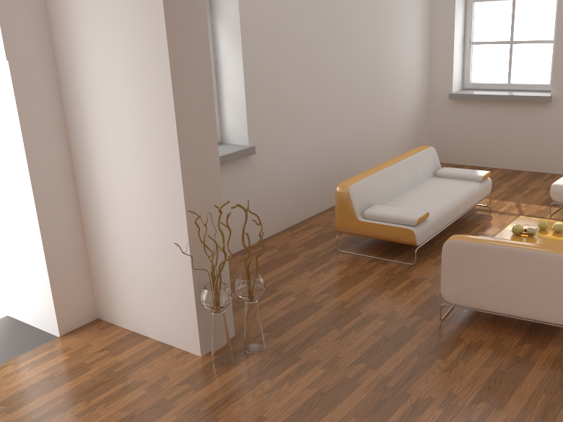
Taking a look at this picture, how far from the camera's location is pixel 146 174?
4149 mm

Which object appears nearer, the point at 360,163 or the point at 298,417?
the point at 298,417

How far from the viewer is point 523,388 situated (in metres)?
3.77

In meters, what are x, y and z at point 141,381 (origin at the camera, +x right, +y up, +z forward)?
(-0.90, -1.09, 4.06)

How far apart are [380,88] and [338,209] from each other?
2.67m

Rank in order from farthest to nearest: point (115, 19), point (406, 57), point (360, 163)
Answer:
point (406, 57) → point (360, 163) → point (115, 19)

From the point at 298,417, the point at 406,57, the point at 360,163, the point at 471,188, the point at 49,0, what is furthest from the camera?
the point at 406,57

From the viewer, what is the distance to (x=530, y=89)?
8.64 metres

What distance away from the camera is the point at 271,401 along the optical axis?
3.77 metres

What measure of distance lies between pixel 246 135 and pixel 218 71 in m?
0.67

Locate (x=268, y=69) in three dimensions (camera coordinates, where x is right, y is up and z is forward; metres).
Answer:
(-0.12, 1.37, 6.25)

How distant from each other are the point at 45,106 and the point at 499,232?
4.05 meters

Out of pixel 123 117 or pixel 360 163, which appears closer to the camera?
pixel 123 117

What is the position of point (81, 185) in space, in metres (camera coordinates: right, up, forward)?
(-1.45, 0.18, 4.63)

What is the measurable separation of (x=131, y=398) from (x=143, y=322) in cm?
82

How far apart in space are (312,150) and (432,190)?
1.36m

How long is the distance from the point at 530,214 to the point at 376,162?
2.10m

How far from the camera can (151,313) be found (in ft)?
14.9

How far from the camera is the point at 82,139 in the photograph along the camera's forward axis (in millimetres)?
4467

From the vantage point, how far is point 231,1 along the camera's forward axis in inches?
230

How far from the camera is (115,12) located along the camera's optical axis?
3921 millimetres

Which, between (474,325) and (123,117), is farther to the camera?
(474,325)

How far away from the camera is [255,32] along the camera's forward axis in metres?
6.02
